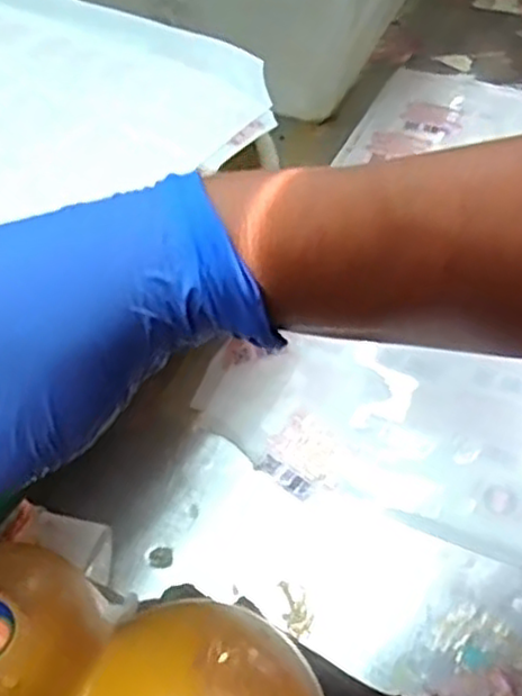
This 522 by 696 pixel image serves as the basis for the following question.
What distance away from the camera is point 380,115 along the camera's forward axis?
610 millimetres

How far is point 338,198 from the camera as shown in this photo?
0.198 m

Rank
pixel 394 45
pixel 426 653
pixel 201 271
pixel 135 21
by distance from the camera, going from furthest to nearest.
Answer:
pixel 394 45
pixel 135 21
pixel 426 653
pixel 201 271

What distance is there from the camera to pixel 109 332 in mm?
182

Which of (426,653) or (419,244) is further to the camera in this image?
(426,653)

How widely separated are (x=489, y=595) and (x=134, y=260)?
27.3 cm

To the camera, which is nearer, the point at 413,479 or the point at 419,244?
the point at 419,244

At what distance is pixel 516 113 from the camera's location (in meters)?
0.616

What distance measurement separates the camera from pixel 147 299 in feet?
0.599

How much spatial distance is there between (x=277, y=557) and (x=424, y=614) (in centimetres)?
7.4

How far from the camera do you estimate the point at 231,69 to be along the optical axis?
0.433 metres

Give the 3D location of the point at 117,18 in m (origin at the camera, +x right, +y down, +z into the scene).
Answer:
(-0.088, -0.203, 0.472)

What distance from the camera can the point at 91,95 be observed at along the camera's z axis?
41.8cm

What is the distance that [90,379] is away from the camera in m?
0.184

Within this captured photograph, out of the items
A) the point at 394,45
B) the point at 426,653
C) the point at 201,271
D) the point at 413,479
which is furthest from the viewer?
the point at 394,45

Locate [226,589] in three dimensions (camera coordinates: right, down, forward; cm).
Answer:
(-1.7, 11.5, 38.9)

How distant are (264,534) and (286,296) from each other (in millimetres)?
239

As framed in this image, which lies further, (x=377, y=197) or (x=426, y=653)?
(x=426, y=653)

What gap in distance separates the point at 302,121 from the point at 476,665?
402 millimetres

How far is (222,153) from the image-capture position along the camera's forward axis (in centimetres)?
39.6

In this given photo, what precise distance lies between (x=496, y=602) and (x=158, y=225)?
0.274 meters

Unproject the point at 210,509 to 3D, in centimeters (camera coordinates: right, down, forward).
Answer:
(-2.6, 8.4, 41.8)

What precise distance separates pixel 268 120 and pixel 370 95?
25.2 cm
